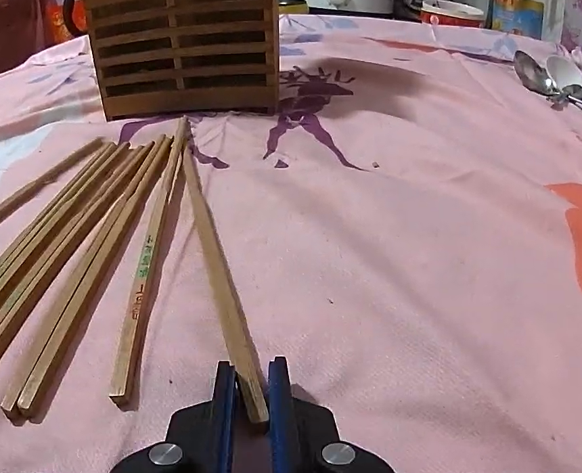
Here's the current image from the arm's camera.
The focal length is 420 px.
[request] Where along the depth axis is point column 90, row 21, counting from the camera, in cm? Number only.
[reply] 26.4
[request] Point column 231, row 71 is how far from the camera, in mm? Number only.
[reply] 291
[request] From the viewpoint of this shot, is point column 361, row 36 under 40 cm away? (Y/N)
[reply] N.
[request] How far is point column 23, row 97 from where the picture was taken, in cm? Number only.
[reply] 42.1
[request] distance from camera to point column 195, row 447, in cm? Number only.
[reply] 7.7
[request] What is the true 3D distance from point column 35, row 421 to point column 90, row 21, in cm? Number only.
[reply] 28.6
